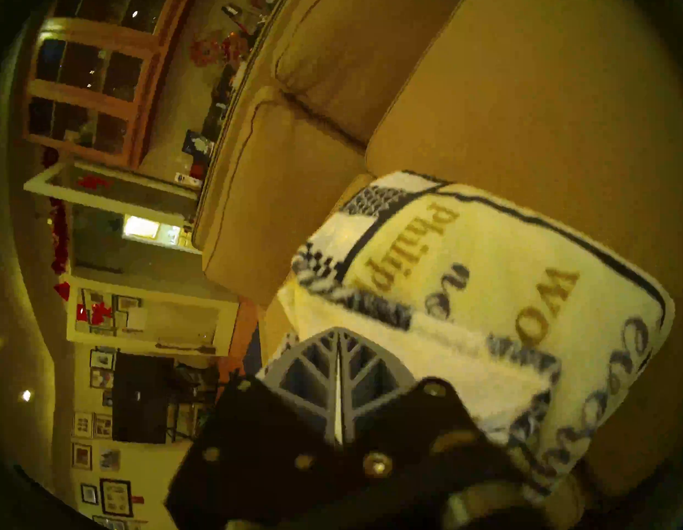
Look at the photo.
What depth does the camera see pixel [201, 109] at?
1.82 m
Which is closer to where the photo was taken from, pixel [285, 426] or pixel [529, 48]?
pixel [285, 426]
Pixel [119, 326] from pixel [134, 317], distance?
0.24 m
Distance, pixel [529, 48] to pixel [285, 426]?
0.45 m
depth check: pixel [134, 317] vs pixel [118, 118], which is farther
pixel [134, 317]
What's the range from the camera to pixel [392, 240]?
0.21 m
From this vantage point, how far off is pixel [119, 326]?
2.95 m
